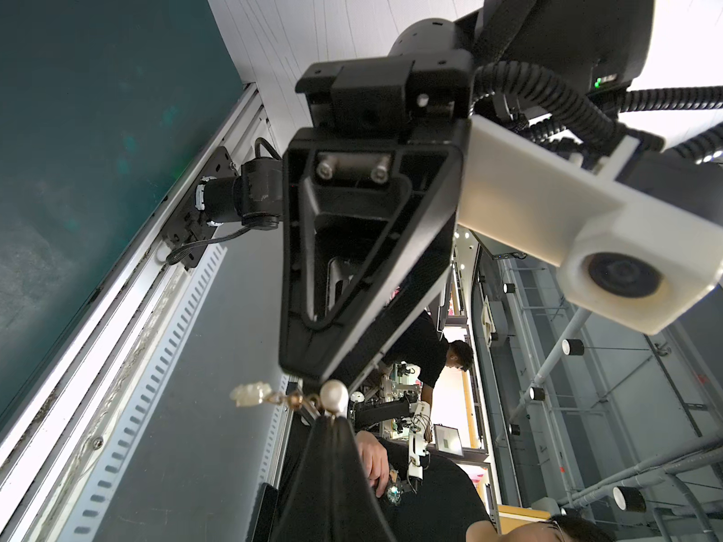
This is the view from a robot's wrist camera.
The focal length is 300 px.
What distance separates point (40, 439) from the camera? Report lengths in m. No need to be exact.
The z-distance from the camera to point (40, 439) is 0.23 meters.
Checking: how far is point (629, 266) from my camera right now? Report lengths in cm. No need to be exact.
The z-distance from the camera to point (629, 266) is 12 centimeters.
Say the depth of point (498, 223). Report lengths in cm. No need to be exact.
Point (498, 223) is at a depth of 16 centimeters.
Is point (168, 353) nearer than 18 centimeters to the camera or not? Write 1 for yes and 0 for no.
0
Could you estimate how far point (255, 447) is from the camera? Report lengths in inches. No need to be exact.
The range from the camera to point (255, 447) is 23 inches.
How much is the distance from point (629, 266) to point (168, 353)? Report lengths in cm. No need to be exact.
The estimated distance from point (168, 353) to point (629, 266) is 43 centimeters.
